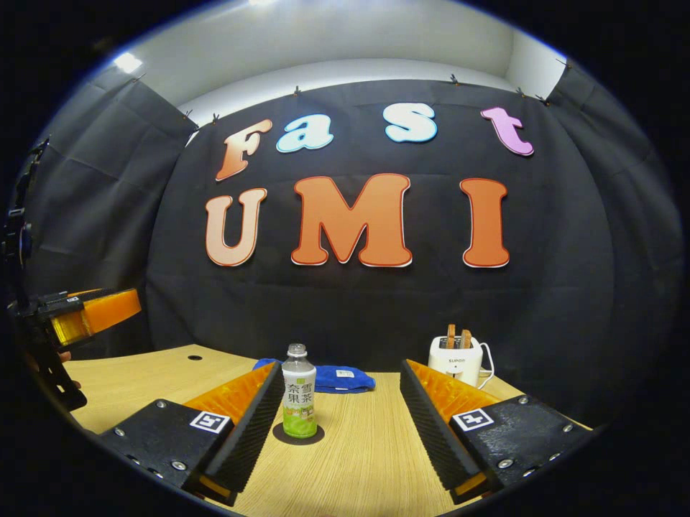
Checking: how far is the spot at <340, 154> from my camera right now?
~64.5 centimeters

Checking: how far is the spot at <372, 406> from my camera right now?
~37.7 centimeters

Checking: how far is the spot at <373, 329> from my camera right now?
~54.9 centimeters

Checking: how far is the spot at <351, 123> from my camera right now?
~67.1 centimeters

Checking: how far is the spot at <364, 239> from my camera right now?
~57.0 centimeters

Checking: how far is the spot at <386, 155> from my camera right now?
~60.8 centimeters

